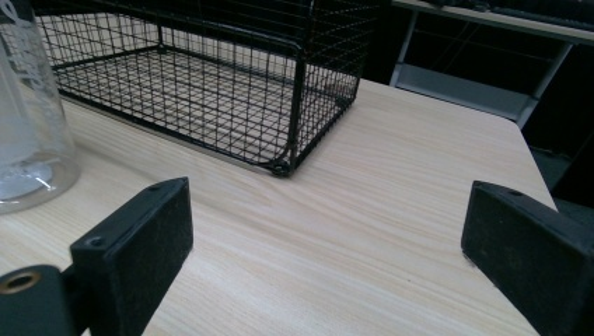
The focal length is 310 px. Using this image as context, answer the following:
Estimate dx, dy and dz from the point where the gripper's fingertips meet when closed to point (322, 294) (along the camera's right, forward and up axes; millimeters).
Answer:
(6, 57, -64)

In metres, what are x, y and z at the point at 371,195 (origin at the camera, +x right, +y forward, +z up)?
(0.062, 0.251, -0.023)

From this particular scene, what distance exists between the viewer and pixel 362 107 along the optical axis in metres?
0.405

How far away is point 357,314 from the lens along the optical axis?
0.163m

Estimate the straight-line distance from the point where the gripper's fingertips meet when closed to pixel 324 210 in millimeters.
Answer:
118

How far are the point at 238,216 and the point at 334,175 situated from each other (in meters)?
0.095

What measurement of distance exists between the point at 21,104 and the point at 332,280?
0.198 meters

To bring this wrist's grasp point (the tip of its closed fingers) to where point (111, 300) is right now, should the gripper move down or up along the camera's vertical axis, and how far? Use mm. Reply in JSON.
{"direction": "down", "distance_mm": 19}

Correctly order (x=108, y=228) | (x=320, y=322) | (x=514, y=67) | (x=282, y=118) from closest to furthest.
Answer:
(x=108, y=228) → (x=320, y=322) → (x=282, y=118) → (x=514, y=67)

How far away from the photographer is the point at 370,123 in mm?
367

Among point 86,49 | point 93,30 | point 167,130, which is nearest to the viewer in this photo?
point 167,130

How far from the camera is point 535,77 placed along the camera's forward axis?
1.596 metres

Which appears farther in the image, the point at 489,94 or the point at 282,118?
the point at 489,94

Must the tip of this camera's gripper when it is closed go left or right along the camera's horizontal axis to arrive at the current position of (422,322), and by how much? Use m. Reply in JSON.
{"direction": "right", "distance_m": 0.059}

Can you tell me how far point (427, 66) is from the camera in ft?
5.887

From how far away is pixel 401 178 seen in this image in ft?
0.909

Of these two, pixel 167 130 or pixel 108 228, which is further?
pixel 167 130

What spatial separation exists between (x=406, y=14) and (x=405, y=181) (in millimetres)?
1712

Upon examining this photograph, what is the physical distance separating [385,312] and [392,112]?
11.60 inches

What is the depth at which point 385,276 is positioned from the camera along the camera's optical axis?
186mm

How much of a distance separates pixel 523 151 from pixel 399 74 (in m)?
1.627

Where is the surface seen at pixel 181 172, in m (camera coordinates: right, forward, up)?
(-0.091, 0.239, -0.004)

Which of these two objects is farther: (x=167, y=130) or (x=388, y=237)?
(x=167, y=130)

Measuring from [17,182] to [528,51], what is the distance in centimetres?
202.5

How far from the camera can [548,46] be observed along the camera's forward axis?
151.3 centimetres

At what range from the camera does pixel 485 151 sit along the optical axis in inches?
13.74

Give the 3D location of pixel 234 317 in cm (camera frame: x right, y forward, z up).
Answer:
(-3.1, 15.2, -7.5)
